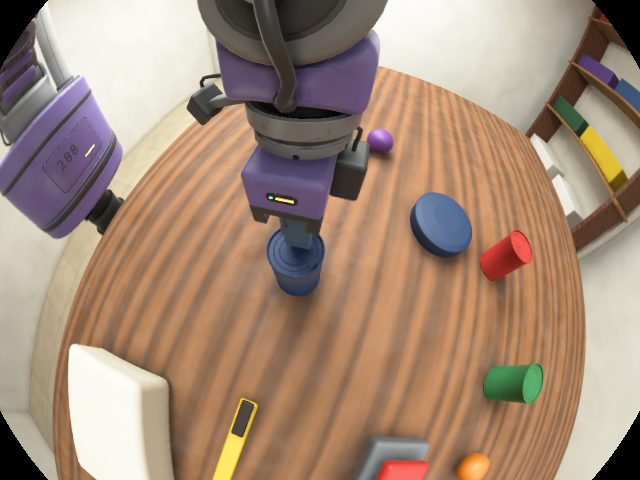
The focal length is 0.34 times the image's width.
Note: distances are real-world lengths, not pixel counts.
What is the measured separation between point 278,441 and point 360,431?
115 millimetres

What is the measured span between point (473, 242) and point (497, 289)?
0.364 feet

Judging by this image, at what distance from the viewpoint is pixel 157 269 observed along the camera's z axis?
30.7 cm

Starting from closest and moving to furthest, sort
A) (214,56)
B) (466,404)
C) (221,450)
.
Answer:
(221,450) → (466,404) → (214,56)

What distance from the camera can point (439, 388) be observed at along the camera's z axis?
0.249 metres

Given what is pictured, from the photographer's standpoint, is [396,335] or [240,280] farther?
[240,280]

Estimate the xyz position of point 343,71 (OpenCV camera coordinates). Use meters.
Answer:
(0.009, -0.066, 0.067)

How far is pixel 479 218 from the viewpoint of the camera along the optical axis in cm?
40.3

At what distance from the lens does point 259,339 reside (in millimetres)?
276

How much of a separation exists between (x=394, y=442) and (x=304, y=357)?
0.180 m

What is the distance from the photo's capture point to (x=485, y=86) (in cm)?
142.4

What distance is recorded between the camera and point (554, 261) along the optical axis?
1.211 feet

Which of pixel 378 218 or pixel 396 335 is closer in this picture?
pixel 396 335

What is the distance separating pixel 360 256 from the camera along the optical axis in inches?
13.55

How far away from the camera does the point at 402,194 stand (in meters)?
0.411

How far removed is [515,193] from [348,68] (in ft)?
2.341

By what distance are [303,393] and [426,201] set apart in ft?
1.219

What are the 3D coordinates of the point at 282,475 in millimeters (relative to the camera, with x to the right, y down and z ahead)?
(-54, 337, 178)

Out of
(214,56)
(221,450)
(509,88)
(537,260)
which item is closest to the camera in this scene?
(221,450)

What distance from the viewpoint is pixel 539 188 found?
0.511 meters

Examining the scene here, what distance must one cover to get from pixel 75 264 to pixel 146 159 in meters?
1.167

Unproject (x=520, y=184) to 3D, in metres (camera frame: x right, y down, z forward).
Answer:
(0.668, -0.185, 0.494)

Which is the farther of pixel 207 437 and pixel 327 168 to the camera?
pixel 207 437
